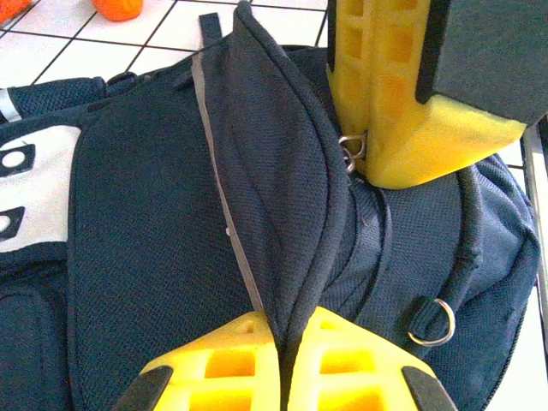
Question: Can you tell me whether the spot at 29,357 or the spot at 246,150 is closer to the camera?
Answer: The spot at 246,150

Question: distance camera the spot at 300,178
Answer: 81 mm

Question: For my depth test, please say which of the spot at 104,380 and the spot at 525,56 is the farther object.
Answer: The spot at 104,380

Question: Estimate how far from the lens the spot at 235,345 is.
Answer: 72 mm

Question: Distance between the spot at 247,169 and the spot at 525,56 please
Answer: 71 mm

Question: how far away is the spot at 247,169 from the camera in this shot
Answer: 99 mm

